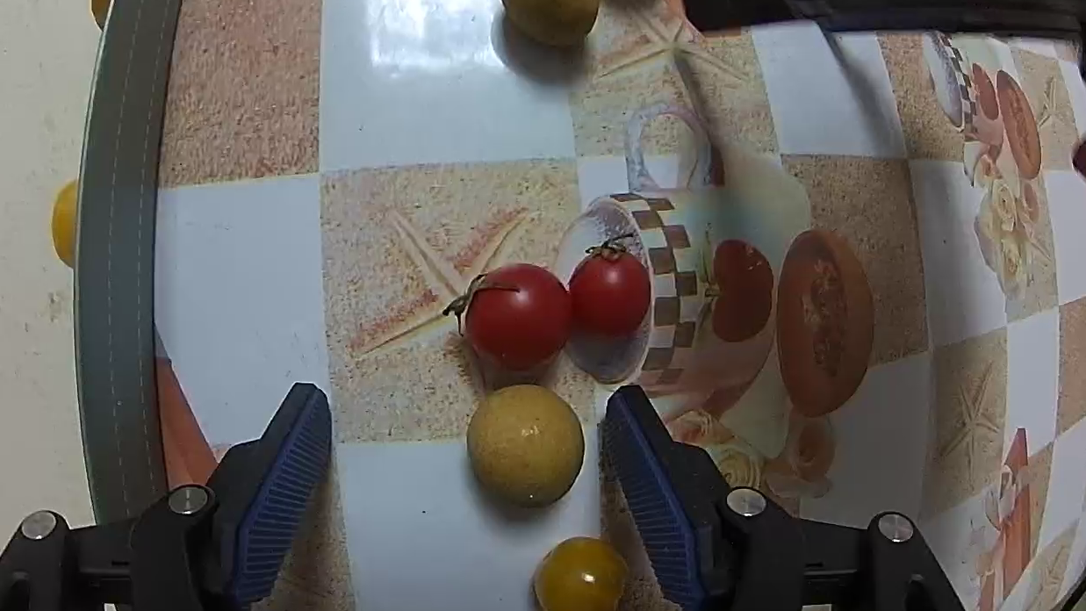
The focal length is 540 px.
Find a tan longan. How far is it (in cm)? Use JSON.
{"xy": [526, 444], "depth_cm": 10.5}
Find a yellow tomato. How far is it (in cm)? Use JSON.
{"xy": [581, 582], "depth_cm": 10.5}
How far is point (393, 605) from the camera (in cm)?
11.7
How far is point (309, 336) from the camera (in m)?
0.124
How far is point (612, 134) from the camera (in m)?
0.134
